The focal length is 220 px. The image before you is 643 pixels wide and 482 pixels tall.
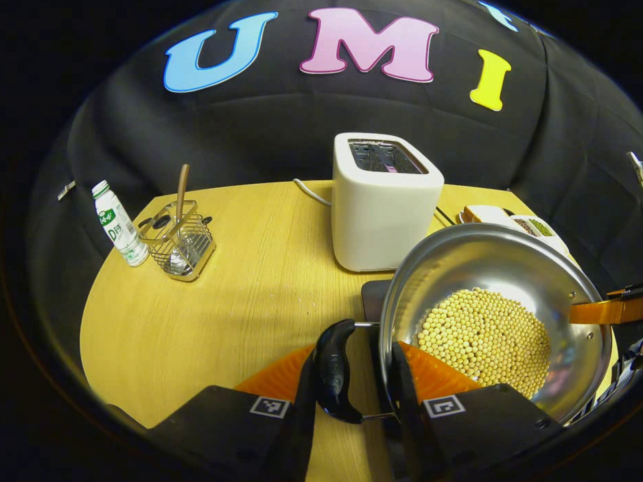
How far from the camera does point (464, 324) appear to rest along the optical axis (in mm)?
167

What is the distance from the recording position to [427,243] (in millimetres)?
169

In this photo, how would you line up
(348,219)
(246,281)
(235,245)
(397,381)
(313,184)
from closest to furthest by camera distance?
(397,381), (348,219), (246,281), (235,245), (313,184)

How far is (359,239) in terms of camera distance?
263 mm

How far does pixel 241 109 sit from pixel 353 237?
51.1cm

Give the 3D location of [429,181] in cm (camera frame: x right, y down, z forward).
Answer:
(11.4, -7.5, 20.9)

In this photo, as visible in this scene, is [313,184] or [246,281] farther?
[313,184]

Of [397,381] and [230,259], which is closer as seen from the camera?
[397,381]

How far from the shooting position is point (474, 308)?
0.178 metres

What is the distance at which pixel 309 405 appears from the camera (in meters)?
0.073

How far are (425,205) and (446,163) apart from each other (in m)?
0.546

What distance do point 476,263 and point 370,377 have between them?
188 millimetres

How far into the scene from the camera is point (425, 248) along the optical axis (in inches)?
6.59

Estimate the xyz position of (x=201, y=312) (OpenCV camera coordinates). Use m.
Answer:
(-0.178, 0.113, 0.268)

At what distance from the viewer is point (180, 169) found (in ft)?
1.760

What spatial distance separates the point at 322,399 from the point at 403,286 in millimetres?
103

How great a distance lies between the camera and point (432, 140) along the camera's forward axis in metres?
0.549

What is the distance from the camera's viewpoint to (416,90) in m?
0.430

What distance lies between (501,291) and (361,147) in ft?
0.986

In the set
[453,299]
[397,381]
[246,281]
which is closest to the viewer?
[397,381]

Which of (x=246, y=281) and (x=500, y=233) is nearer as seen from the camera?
(x=500, y=233)

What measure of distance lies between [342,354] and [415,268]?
95mm

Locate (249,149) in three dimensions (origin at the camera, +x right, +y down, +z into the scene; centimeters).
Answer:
(-21.3, -29.1, 55.4)
